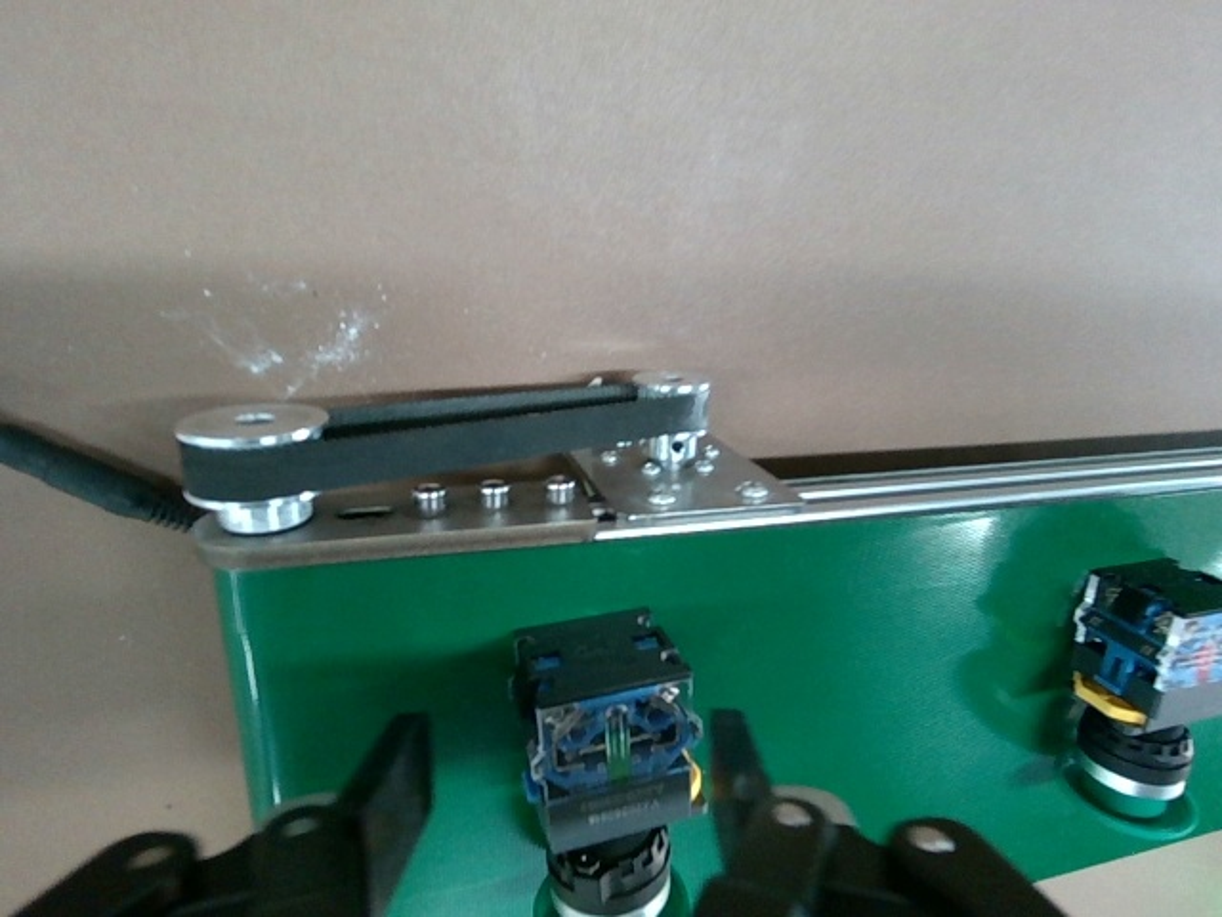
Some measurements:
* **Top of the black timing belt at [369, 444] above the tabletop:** 6.6cm.
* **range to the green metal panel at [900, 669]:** 20.8cm.
